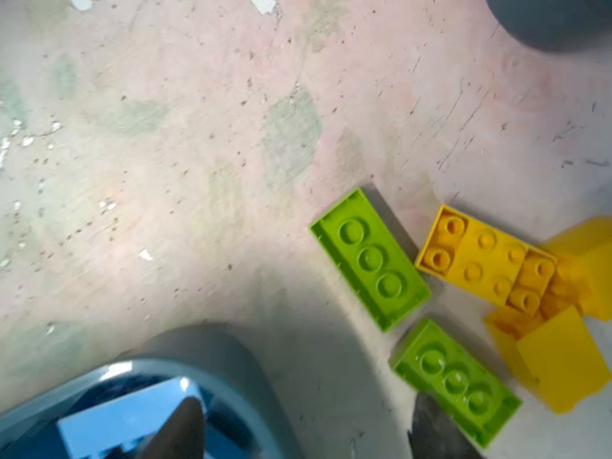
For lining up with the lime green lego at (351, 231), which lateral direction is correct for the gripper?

Right

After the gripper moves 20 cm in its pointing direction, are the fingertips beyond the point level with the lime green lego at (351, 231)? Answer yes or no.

Yes

